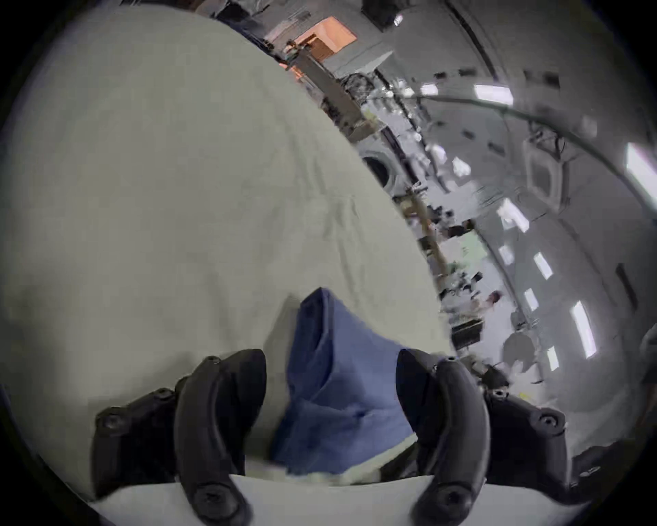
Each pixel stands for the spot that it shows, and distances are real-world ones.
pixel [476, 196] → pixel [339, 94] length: 6.82 meters.
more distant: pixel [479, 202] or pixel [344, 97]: Pixel [479, 202].
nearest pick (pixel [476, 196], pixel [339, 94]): Pixel [339, 94].
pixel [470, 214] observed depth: 5.94 meters.
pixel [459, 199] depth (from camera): 5.78 meters.
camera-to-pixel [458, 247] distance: 4.92 meters.
